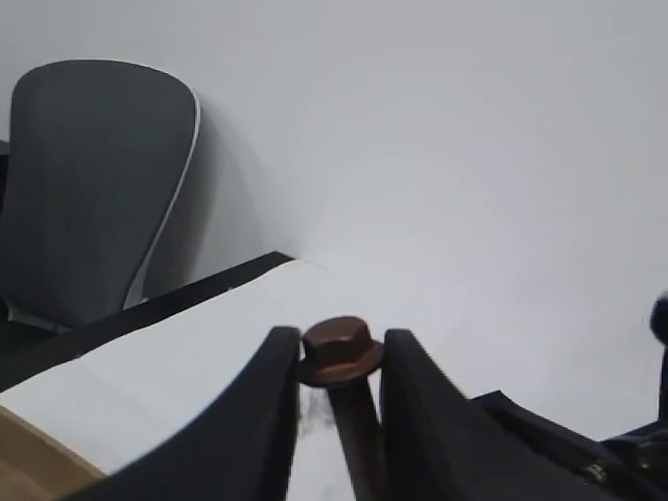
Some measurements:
**I'd like the distance from the camera to the brown bolt seen at x=339, y=352.**
Approx. 4.2in.

**what's the real distance pixel x=585, y=366 to the brown bolt seen at x=339, y=352**
Approx. 23.7in.

**How far from the camera would you say pixel x=548, y=428 is?**
Approx. 7.5in.

**Guess how far pixel x=605, y=355 is from the lens.**
Approx. 23.7in.

